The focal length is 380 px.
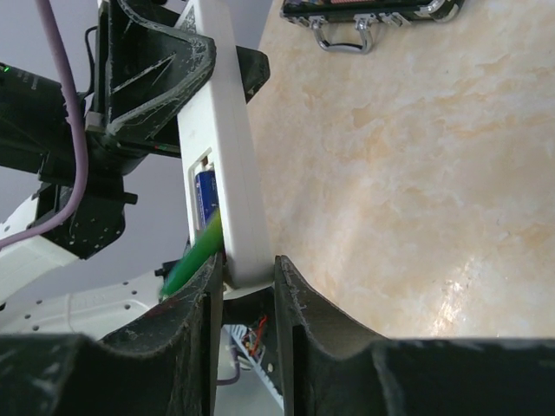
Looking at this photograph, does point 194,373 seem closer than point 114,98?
Yes

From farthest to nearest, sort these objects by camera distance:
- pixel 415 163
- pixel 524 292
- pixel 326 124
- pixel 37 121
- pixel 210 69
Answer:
pixel 326 124
pixel 415 163
pixel 524 292
pixel 37 121
pixel 210 69

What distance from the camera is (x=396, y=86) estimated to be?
1.380 feet

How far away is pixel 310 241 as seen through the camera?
0.495 metres

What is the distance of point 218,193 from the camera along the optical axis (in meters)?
0.151

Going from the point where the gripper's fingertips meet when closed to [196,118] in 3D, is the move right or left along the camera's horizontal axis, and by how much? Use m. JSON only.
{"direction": "left", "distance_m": 0.026}

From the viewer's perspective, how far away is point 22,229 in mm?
314

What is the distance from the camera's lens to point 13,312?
406 millimetres

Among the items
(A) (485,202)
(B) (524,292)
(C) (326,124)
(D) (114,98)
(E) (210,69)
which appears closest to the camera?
(E) (210,69)

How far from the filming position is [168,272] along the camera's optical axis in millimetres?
462

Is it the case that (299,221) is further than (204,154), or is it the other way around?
(299,221)

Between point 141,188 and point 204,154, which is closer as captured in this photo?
point 204,154

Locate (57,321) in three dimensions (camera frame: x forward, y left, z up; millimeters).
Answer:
(409, 249, -129)

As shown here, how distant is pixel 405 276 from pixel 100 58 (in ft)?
1.043

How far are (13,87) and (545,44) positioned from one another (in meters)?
0.400

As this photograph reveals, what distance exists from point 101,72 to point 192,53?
0.282 ft

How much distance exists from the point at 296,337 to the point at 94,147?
0.838 ft

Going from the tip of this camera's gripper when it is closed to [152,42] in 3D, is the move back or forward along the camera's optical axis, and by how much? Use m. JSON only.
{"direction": "forward", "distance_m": 0.049}

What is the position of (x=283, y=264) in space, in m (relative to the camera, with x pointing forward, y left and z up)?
(0.131, -0.002, -0.020)

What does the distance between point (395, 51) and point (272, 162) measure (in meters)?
0.244

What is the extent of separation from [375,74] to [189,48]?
13.12 inches

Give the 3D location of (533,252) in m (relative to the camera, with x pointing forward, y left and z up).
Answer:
(0.288, -0.192, -0.033)

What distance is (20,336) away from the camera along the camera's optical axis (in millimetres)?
33

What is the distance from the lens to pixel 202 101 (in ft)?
0.551

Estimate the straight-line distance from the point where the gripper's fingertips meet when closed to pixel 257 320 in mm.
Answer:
404

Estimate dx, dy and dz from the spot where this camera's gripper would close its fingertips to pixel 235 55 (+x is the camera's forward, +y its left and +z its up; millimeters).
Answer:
(28, 9, 93)

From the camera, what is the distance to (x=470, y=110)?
346mm
